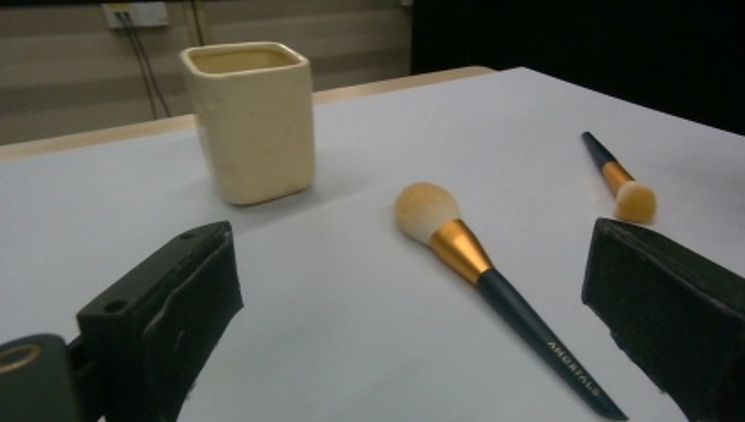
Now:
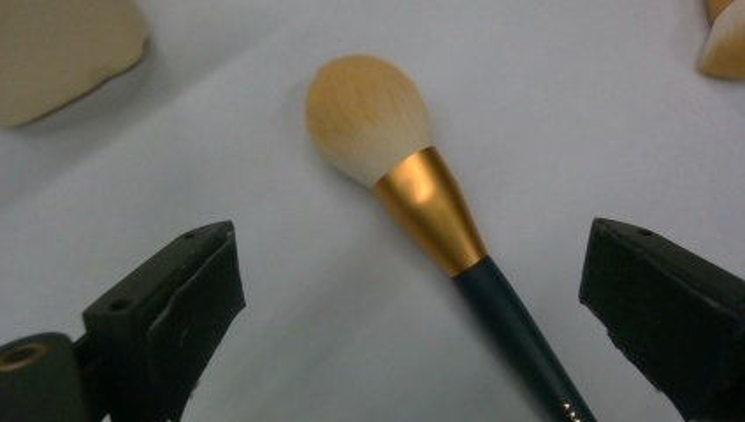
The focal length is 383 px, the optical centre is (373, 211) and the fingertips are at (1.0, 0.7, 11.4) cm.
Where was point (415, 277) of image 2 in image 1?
[450, 288]
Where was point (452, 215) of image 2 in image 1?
[473, 248]
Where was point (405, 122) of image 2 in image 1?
[447, 206]
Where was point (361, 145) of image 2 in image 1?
[425, 214]
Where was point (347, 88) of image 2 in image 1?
[419, 191]
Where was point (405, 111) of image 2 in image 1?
[448, 202]
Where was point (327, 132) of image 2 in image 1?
[407, 209]
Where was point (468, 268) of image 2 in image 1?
[483, 271]
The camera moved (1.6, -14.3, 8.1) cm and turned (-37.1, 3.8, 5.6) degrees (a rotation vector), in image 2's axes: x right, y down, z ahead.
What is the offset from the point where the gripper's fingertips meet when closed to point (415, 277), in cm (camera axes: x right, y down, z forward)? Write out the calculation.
In image 1: (450, 288)
Lens distortion: small
Without the rotation = (450, 288) rotated by (37.1, -3.8, -5.6) degrees = (423, 20)
Parallax in y = 20 - 277 = -257 px
Pixels from centre = 20 - 211 = -191 px
Depth = (focal length × move down - pixels from centre × move ahead) / parallax = (383 × (-14.3) - (-191) × 8.1) / (-257) = (-5476.9 - (-1547.1)) / (-257) = -3929.8 / (-257) = 15.3 cm
Right of the camera = (x - centre x) × depth / focal length = (415 - 373) × 15.3 / 383 = 1.7 cm
Down from the camera = (y - centre y) × depth / focal length = (277 - 211) × 15.3 / 383 = 2.6 cm
From the fingertips = (right, down, depth) - fingertips = (1.7, 2.6, 15.3) - (1.0, 0.7, 11.4) = (0.7, 1.9, 3.9) cm
Between the fingers? no
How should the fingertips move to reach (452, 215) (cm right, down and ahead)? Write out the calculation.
In image 1: (473, 248)
Lens distortion: small
Without the rotation = (473, 248) rotated by (37.1, -3.8, -5.6) degrees = (450, -34)
Parallax in y = -34 - 215 = -249 px
Pixels from centre = -34 - 211 = -245 px
Depth = (focal length × move down - pixels from centre × move ahead) / parallax = (383 × (-14.3) - (-245) × 8.1) / (-249) = (-5476.9 - (-1984.5)) / (-249) = -3492.4 / (-249) = 14.0 cm
Right of the camera = (x - centre x) × depth / focal length = (452 - 373) × 14.0 / 383 = 2.9 cm
Down from the camera = (y - centre y) × depth / focal length = (215 - 211) × 14.0 / 383 = 0.1 cm
From the fingertips = (right, down, depth) - fingertips = (2.9, 0.1, 14.0) - (1.0, 0.7, 11.4) = (1.9, -0.6, 2.6) cm
Between the fingers? no
